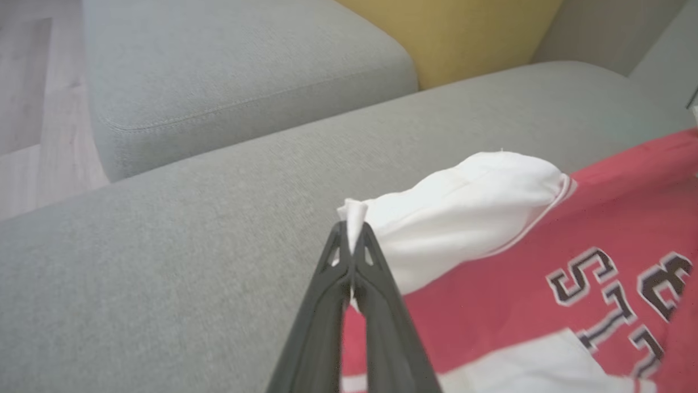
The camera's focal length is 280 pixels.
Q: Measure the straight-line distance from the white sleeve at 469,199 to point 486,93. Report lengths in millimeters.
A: 313mm
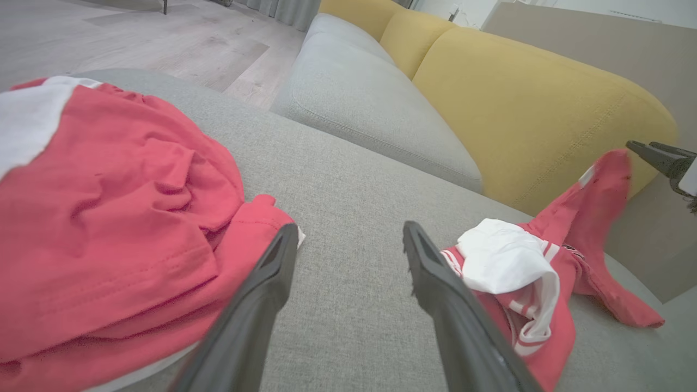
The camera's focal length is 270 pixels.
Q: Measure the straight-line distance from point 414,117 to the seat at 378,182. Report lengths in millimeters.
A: 443mm
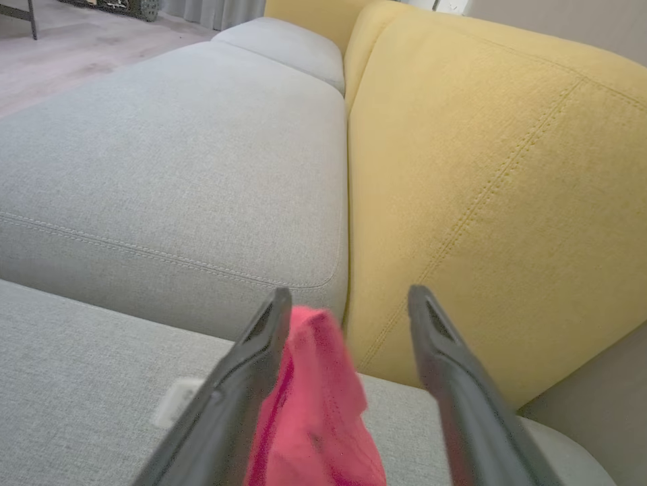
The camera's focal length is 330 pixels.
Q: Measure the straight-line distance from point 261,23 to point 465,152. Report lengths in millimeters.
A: 1922mm
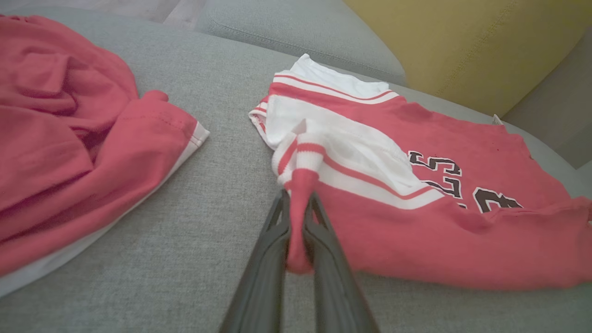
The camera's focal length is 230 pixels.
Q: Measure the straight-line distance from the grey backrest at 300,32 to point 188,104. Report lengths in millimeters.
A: 428mm
